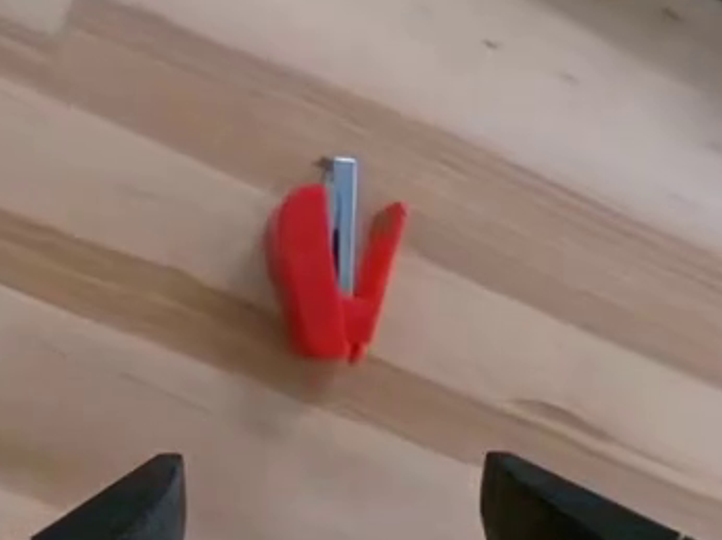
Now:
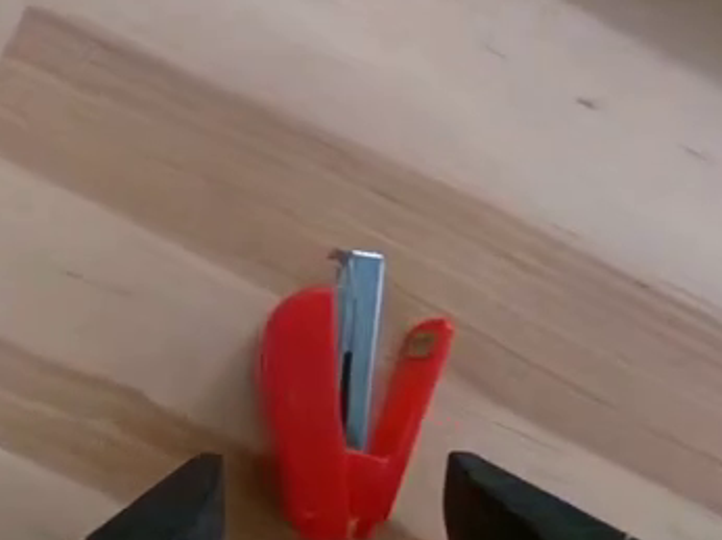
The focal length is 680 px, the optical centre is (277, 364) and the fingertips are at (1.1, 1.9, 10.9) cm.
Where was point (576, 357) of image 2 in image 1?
[495, 230]
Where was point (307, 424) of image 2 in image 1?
[311, 281]
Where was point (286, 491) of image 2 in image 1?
[296, 329]
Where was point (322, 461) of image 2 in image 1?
[323, 305]
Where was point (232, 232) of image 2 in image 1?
[242, 151]
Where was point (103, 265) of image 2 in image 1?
[145, 179]
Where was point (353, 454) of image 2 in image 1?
[345, 299]
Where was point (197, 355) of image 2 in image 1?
[223, 242]
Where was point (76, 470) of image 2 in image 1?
[141, 330]
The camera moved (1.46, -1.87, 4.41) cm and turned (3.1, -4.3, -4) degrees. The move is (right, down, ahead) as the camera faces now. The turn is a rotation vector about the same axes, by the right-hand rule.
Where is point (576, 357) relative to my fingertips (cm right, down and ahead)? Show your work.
In image 1: (495, 230)
Lens distortion: small
Without the rotation = (495, 230) rotated by (-3.1, 4.3, 4) degrees = (558, 282)
Shift in y = 282 - 357 = -75 px
Pixels from centre = 282 - 364 = -82 px
Depth = (focal length * move down - pixels from centre * move ahead) / shift = (680 * (-1.87) - (-82) * 4.41) / (-75) = (-1271.6 - (-361.62)) / (-75) = -909.98 / (-75) = 12.1 cm
Right of the camera = (x - centre x) * depth / focal length = (576 - 277) * 12.1 / 680 = 5.3 cm
Down from the camera = (y - centre y) * depth / focal length = (357 - 364) * 12.1 / 680 = -0.1 cm
From the fingertips = (right, down, depth) - fingertips = (5.3, -0.1, 12.1) - (1.1, 1.9, 10.9) = (4.2, -2.0, 1.2) cm
If I closed now, would that point be between the fingertips? no
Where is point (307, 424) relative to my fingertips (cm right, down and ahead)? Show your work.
In image 1: (311, 281)
Lens distortion: small
Without the rotation = (311, 281) rotated by (-3.1, 4.3, 4) degrees = (367, 322)
Shift in y = 322 - 424 = -102 px
Pixels from centre = 322 - 364 = -42 px
Depth = (focal length * move down - pixels from centre * move ahead) / shift = (680 * (-1.87) - (-42) * 4.41) / (-102) = (-1271.6 - (-185.22)) / (-102) = -1086.38 / (-102) = 10.7 cm
Right of the camera = (x - centre x) * depth / focal length = (307 - 277) * 10.7 / 680 = 0.5 cm
Down from the camera = (y - centre y) * depth / focal length = (424 - 364) * 10.7 / 680 = 0.9 cm
From the fingertips = (right, down, depth) - fingertips = (0.5, 0.9, 10.7) - (1.1, 1.9, 10.9) = (-0.6, -1.0, -0.2) cm
If I closed now, would that point be between the fingertips? yes
